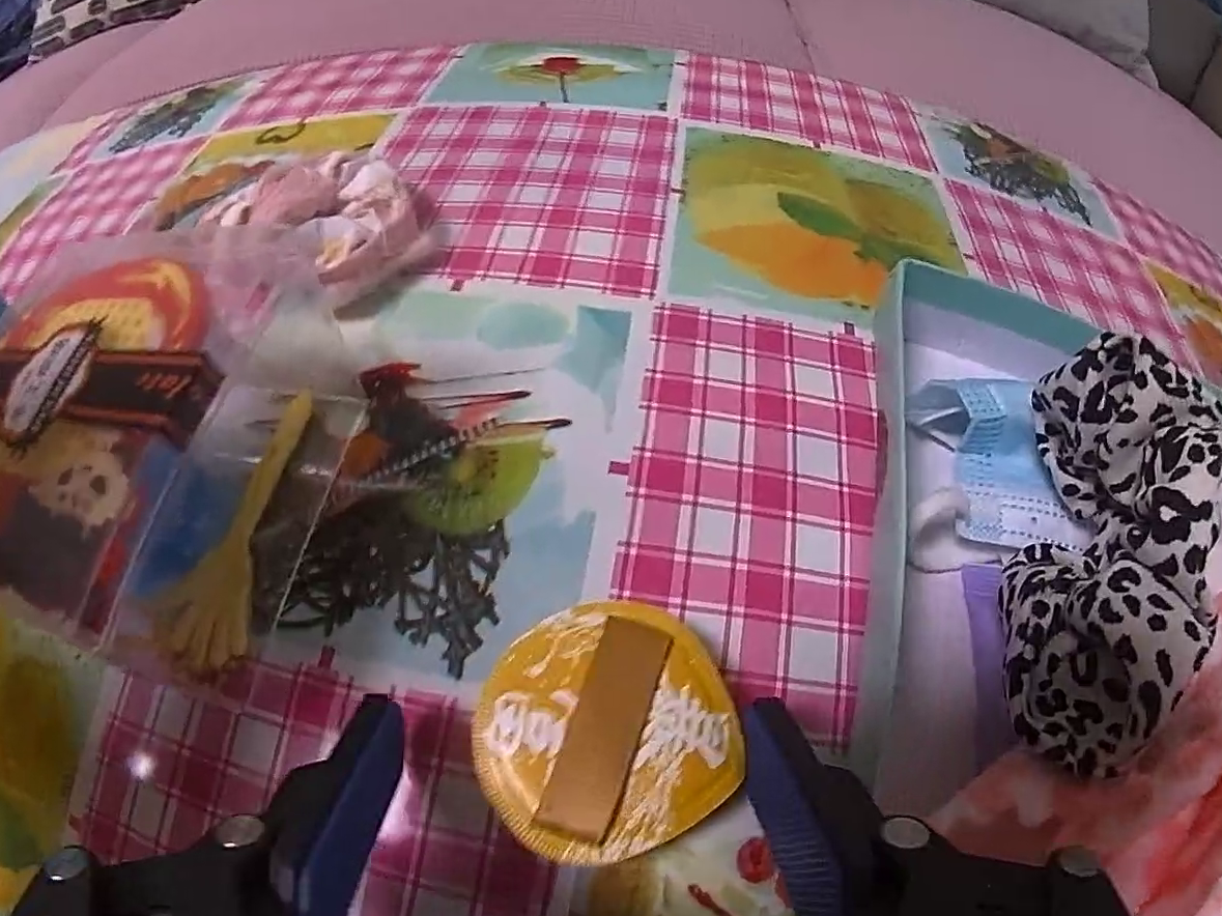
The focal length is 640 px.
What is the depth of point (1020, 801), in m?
0.087
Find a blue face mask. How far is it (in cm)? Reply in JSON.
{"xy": [985, 470], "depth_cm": 13.5}
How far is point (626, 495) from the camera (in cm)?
15.3
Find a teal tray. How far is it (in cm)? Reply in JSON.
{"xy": [891, 470], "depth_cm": 12.8}
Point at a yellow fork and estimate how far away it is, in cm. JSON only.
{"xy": [228, 574], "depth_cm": 14.2}
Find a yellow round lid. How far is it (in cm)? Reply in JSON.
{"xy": [606, 745], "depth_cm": 10.9}
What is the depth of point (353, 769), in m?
0.089
